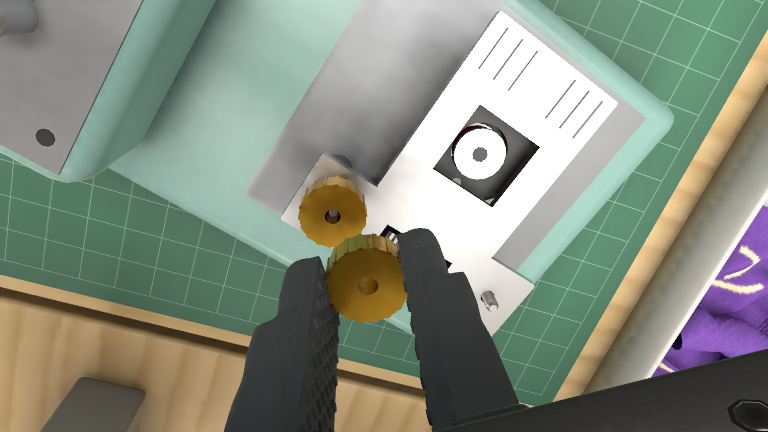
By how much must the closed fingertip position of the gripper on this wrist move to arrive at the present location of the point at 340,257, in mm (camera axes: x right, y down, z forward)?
(-7, -5, -10)

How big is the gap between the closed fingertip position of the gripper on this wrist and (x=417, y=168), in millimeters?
56

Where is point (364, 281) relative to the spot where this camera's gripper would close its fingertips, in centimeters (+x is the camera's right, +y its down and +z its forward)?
(-0.1, 0.3, 0.2)

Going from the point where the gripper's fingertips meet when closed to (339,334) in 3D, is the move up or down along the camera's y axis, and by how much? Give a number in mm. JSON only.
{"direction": "down", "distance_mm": 57}

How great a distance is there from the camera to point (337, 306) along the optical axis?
0.15m

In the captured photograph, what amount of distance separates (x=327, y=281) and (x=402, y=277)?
0.02 meters

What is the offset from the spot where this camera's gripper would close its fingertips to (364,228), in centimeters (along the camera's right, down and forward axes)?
(-0.3, -1.2, 4.9)

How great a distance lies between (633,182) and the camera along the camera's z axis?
293mm

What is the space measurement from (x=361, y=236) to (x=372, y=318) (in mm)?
24

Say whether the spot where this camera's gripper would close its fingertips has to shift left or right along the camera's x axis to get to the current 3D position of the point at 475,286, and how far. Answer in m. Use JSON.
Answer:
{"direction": "right", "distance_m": 0.043}

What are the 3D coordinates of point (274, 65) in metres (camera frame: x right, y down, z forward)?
(-0.047, -0.064, 0.220)

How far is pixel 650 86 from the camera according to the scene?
0.27 meters

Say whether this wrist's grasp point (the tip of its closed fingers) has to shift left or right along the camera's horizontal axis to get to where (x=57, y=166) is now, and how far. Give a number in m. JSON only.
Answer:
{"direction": "left", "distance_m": 0.104}

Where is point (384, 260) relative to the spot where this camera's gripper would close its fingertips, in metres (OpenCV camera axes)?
(0.005, -0.004, -0.009)

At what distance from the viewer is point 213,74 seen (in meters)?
0.22

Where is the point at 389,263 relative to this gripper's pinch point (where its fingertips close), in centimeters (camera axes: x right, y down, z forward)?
(0.7, -0.4, -0.9)

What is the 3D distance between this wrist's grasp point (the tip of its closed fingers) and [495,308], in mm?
78

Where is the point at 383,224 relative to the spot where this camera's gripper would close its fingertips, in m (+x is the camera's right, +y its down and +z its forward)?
(0.005, -0.013, 0.049)

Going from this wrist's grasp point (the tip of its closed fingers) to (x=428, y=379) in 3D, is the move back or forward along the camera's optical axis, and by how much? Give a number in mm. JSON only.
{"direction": "back", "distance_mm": 61}

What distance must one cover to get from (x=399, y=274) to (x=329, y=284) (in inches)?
0.78
